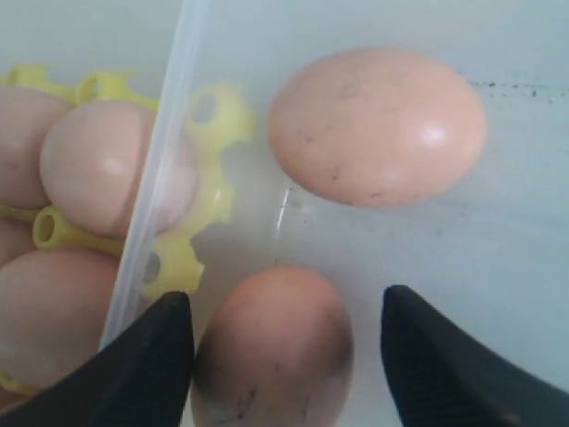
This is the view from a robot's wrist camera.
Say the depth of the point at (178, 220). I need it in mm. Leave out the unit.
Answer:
135
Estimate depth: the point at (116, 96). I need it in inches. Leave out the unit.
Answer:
6.0
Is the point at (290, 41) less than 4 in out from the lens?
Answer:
No
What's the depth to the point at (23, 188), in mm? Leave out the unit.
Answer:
147
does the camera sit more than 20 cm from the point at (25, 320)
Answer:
No
